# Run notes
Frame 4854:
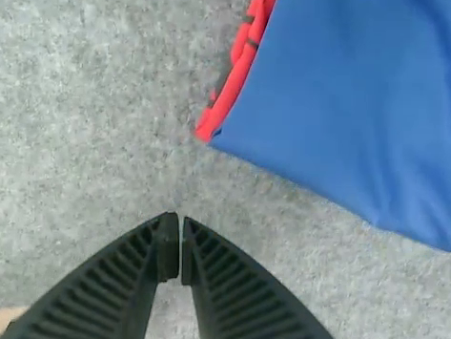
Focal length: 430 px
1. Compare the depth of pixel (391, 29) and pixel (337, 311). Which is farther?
pixel (337, 311)
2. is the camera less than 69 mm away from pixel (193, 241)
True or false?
false
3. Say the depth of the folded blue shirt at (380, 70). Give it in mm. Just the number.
203
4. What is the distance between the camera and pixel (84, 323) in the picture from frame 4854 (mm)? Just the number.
88
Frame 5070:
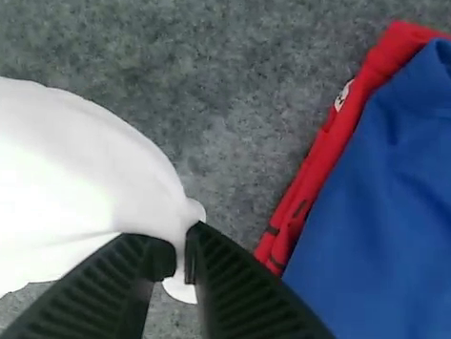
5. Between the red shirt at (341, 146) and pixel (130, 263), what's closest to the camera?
pixel (130, 263)
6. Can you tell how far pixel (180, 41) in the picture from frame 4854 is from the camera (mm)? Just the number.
221
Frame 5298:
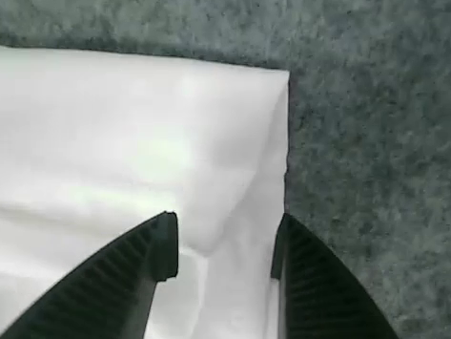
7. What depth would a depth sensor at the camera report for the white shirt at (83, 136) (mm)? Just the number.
131
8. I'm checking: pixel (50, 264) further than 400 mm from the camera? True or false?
false
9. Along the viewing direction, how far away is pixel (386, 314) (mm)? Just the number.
172
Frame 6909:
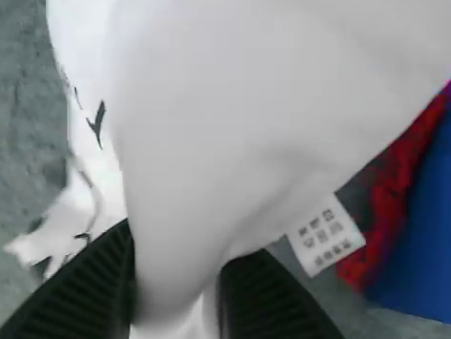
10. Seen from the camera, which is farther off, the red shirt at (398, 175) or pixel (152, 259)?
red shirt at (398, 175)
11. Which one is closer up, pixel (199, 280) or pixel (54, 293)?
pixel (54, 293)
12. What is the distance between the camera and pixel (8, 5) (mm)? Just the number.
179
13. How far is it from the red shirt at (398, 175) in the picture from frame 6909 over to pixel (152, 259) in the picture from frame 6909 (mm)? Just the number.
124
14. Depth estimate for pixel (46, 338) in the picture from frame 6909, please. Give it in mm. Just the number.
90
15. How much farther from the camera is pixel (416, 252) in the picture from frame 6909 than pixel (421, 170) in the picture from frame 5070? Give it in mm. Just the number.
33
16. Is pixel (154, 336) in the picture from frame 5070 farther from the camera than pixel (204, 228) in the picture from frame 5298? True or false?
true
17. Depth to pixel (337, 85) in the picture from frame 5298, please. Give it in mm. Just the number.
138
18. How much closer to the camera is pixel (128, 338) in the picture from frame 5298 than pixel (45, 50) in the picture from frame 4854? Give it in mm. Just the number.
124
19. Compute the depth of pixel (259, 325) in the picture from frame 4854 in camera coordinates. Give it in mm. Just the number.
91
